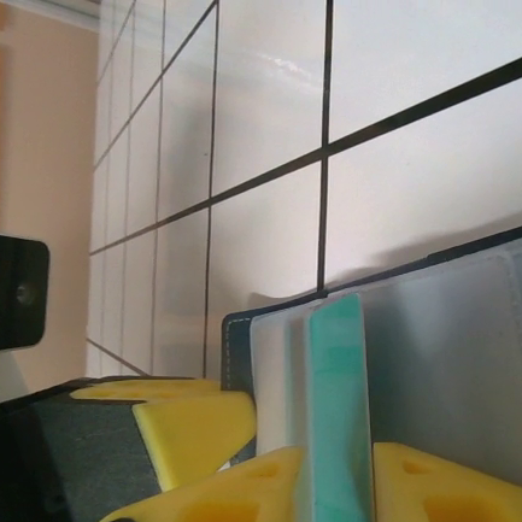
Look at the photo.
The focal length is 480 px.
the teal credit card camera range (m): 0.092
